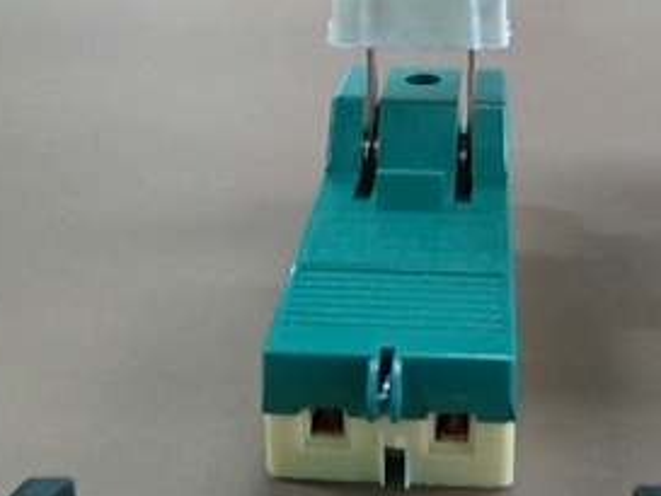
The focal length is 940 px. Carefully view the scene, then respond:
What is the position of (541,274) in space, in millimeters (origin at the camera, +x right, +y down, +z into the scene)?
(53, 7, 235)

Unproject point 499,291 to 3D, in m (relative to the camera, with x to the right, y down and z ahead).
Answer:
(0.031, 0.008, 0.172)

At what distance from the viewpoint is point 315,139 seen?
32.4 centimetres

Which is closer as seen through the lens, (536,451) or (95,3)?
(536,451)

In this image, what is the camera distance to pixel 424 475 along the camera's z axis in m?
0.167

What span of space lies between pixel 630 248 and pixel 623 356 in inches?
2.02

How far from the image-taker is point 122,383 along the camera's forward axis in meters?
0.204

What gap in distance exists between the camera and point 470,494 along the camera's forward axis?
16.8cm

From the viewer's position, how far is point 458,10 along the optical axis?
0.653ft

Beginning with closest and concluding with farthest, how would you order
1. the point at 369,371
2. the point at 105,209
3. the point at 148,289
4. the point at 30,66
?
1. the point at 369,371
2. the point at 148,289
3. the point at 105,209
4. the point at 30,66

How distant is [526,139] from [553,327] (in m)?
0.119

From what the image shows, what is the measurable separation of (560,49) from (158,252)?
9.15 inches

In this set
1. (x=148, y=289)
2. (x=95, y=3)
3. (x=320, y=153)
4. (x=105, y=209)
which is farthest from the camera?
(x=95, y=3)

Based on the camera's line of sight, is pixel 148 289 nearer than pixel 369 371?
No

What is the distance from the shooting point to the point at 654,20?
0.449 metres

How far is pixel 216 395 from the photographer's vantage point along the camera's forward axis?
19.9cm

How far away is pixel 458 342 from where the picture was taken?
0.159 meters

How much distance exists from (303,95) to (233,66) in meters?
0.050

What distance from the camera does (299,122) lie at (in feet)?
1.111

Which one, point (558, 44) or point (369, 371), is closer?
point (369, 371)

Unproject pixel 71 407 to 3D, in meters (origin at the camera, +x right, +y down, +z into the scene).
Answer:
(-0.051, 0.032, 0.198)

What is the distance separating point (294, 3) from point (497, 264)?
34.7cm

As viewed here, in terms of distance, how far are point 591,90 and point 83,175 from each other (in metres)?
0.192
